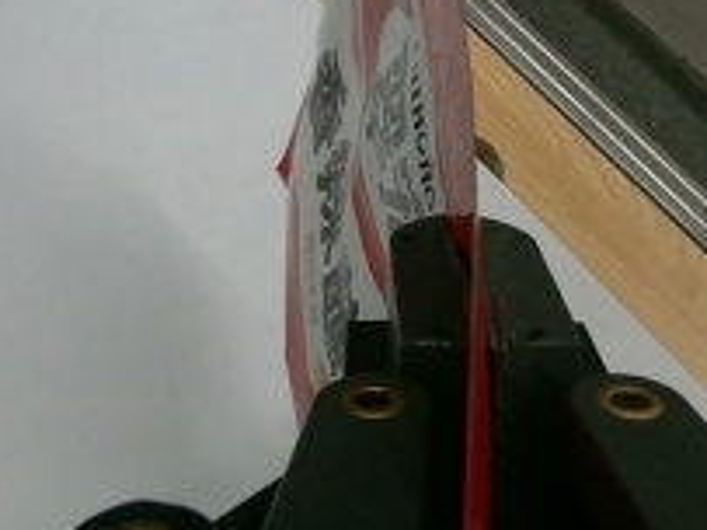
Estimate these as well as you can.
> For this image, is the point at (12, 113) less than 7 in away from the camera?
no
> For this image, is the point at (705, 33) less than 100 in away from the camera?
yes
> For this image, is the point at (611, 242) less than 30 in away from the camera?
yes
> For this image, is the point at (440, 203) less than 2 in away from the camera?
no
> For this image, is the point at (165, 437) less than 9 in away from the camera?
no
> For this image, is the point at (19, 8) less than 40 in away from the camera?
yes
